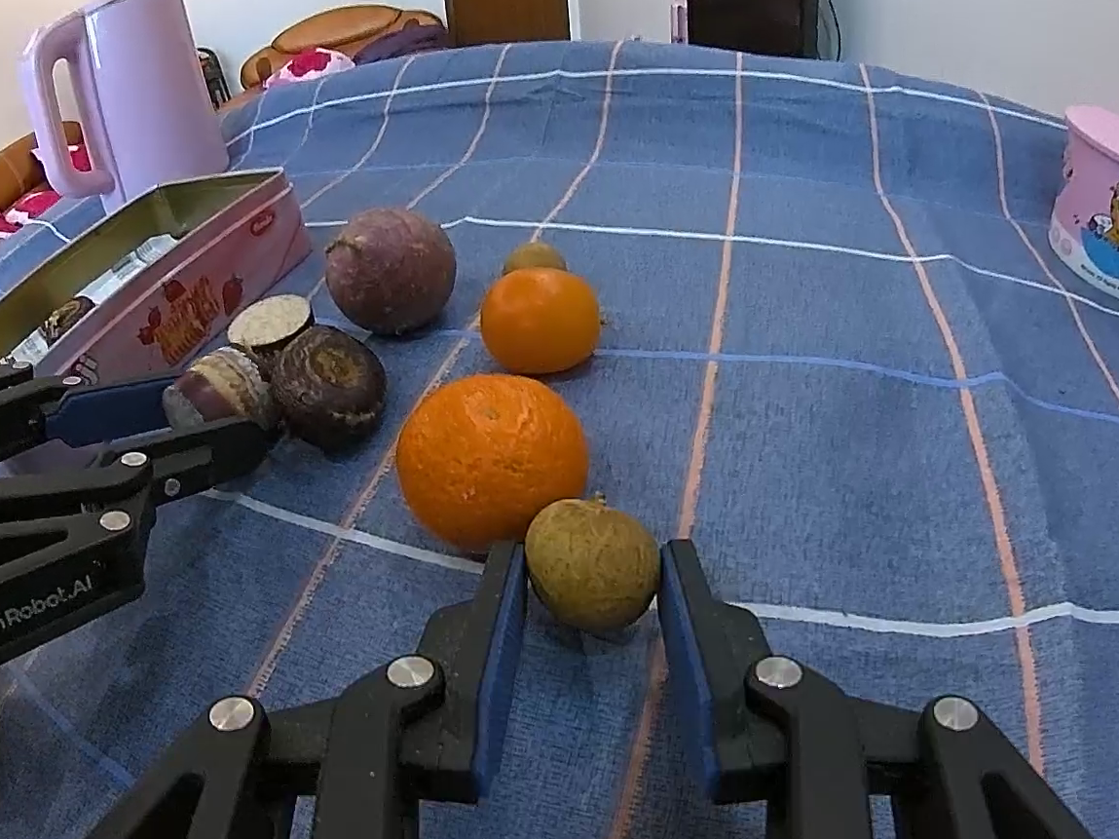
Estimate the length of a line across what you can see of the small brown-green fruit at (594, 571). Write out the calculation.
Physical size ≈ 2.7 cm
Endpoints: (583, 499), (604, 635)
Apparent size = √((604 - 583)² + (635 - 499)²) = 138 px
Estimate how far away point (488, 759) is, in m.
0.067
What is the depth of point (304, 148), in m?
0.429
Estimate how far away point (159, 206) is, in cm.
30.8
